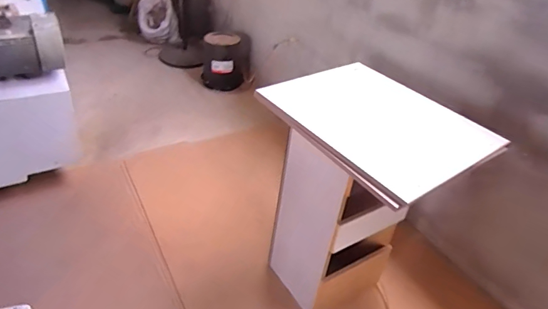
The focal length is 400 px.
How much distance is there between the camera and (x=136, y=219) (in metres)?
2.05

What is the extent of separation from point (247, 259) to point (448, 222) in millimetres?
972

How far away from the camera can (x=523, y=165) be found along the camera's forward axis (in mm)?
1640

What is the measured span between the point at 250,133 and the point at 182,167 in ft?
1.44

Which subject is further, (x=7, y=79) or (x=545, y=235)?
(x=7, y=79)

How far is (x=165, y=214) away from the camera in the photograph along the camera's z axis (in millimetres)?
2083

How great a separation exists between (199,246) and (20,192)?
0.97 m

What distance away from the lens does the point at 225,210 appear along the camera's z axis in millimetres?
2102

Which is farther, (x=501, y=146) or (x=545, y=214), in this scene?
(x=545, y=214)

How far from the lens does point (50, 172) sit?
6.863 ft

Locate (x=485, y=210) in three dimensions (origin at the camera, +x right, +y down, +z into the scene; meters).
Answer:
(0.927, 0.240, 1.837)

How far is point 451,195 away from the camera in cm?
195.7

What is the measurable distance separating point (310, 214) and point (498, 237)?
85.5 cm

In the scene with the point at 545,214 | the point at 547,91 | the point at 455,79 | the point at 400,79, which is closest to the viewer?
the point at 547,91

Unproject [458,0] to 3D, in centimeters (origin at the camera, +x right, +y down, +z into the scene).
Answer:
(75.9, -63.7, 165.2)

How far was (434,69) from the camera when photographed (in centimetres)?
185.7

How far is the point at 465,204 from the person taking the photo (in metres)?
1.91

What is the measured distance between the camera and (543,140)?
154.7 cm

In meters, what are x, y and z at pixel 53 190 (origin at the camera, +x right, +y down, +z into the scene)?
(-1.148, 0.186, 2.087)

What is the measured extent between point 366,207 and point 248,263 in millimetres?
731

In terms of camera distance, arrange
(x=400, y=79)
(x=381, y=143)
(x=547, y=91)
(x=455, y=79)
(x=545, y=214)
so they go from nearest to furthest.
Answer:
(x=381, y=143)
(x=547, y=91)
(x=545, y=214)
(x=455, y=79)
(x=400, y=79)

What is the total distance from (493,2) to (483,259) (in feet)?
3.61

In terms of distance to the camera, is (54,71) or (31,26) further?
(54,71)
